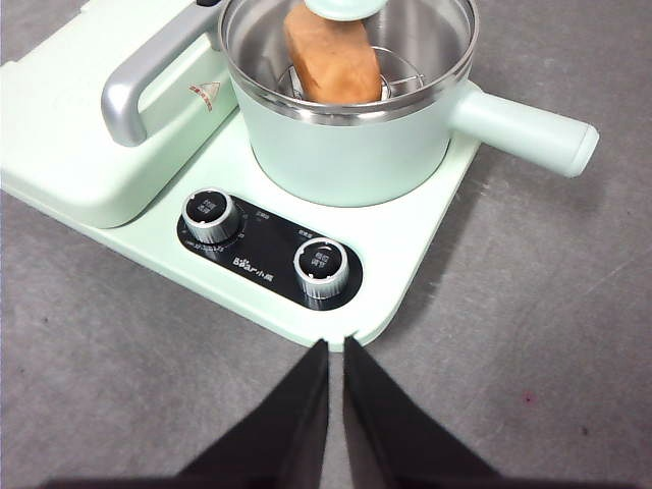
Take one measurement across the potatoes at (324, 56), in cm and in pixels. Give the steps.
True size ≈ 4.8 cm
Opposite edges: (295, 68), (368, 40)
Size in pixels = √((368 − 295)² + (68 − 40)²) = 78 px
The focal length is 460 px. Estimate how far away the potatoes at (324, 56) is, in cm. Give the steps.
Distance = focal length × true size / size in pixels = 460 × 4.8 / 78 = 28.3 cm
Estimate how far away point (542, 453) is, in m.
0.287
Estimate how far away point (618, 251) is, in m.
0.357
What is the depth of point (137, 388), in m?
0.317
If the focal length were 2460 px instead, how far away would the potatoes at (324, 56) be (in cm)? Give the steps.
Distance = focal length × true size / size in pixels = 2460 × 4.8 / 78 = 151.4 cm
